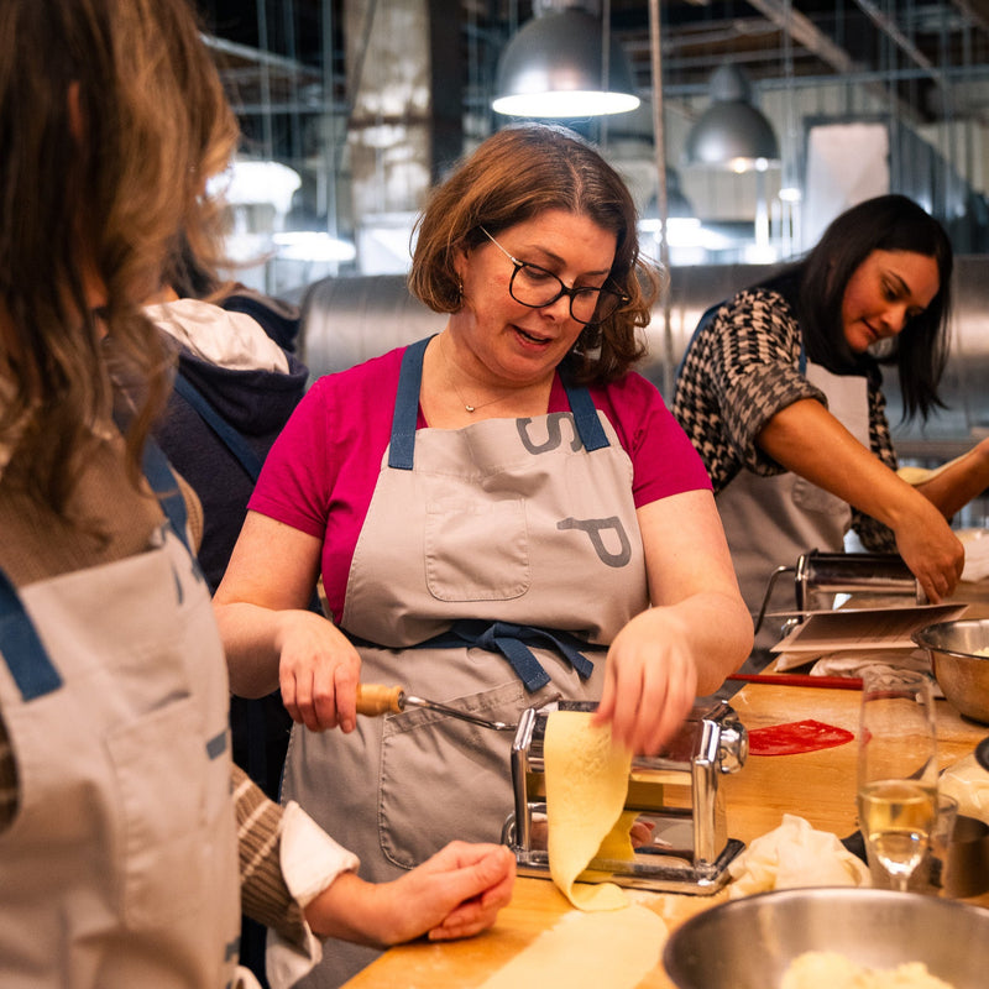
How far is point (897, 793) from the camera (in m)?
1.094
